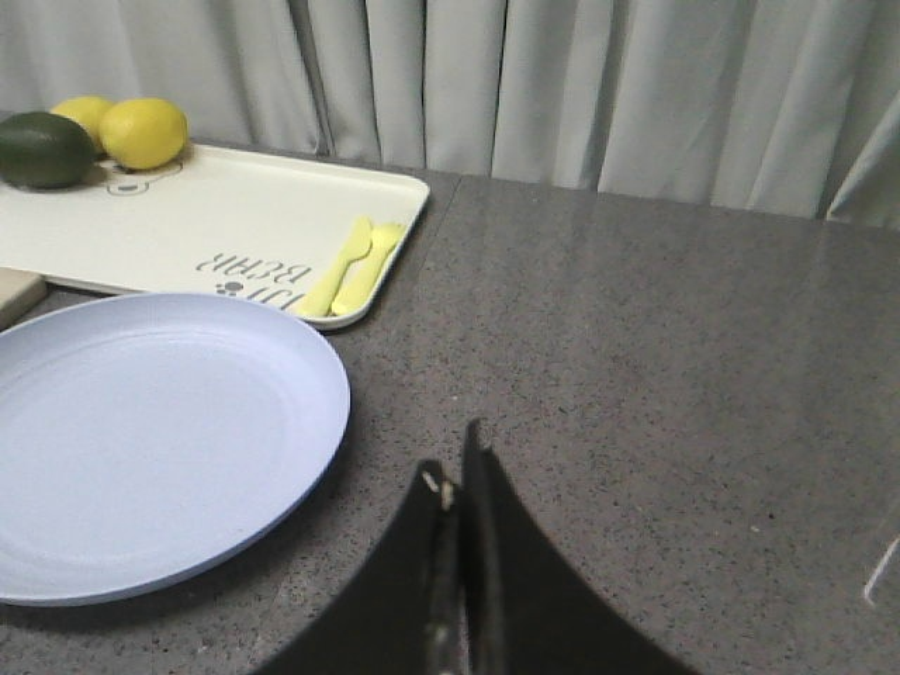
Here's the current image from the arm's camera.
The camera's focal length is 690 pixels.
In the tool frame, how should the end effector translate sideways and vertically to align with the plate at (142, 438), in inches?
left: 6.8 / down: 4.9
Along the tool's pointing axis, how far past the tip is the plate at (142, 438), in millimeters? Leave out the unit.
241
